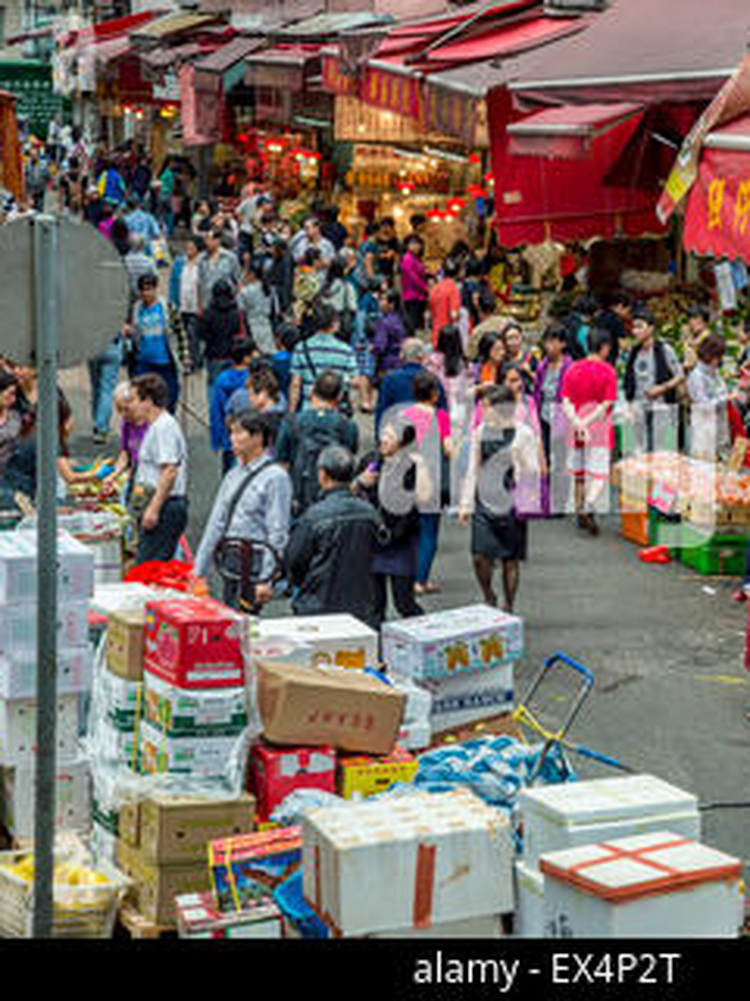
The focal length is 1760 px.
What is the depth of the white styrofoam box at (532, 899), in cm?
616.8
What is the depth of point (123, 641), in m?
7.98
